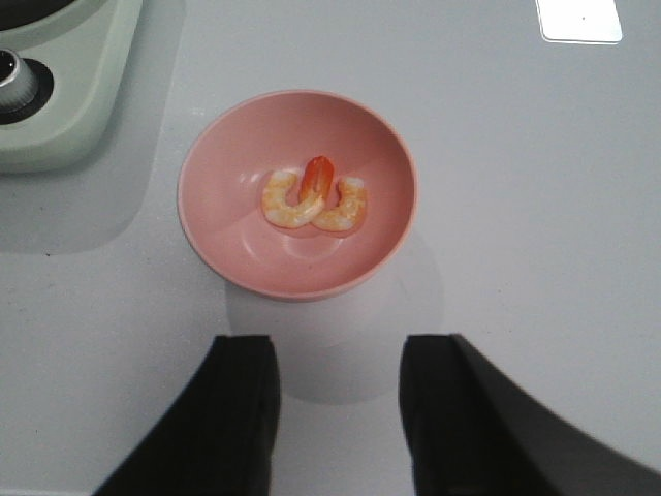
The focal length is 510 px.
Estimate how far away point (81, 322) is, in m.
0.31
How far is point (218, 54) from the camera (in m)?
0.41
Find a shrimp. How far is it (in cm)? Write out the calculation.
Pixel: (343, 217)
Opposite edges: (329, 231), (363, 181)
Size in the image = √((363 - 329)² + (231 - 181)²) = 60 px
Actual size ≈ 4.0 cm
Depth = focal length · actual size / size in the image = 510 · 4.0 / 60 = 34.0 cm
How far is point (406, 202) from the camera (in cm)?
29.3
